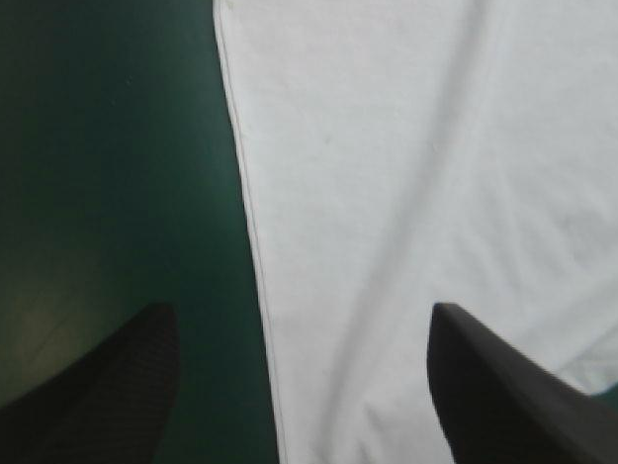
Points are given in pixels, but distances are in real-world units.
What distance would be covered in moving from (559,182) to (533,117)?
1.67 inches

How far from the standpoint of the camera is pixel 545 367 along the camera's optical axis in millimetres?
295

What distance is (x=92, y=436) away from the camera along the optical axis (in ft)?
0.251

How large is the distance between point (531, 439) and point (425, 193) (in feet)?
0.737

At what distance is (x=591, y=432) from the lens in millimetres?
69

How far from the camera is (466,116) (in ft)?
0.959

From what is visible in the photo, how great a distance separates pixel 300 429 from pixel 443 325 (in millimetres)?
197

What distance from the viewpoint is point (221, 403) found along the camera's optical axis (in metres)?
0.275

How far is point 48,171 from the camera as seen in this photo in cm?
26.6

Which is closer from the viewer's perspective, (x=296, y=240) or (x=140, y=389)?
(x=140, y=389)

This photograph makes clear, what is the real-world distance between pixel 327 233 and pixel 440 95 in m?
0.107

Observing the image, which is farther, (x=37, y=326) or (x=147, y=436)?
(x=37, y=326)

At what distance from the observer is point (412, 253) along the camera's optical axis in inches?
11.31

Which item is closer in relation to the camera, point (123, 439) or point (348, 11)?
point (123, 439)

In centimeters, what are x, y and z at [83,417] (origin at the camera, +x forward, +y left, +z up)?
(7.3, 3.3, -2.7)

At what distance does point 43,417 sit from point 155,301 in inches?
8.10

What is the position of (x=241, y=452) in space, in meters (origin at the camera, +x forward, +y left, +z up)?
(0.277, 0.037, -0.121)

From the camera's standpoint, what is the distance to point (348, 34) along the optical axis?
285 mm

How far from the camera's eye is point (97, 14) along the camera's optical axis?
0.270 metres

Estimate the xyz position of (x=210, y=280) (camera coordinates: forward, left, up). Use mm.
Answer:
(275, 55, -27)

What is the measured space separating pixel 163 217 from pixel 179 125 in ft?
0.174
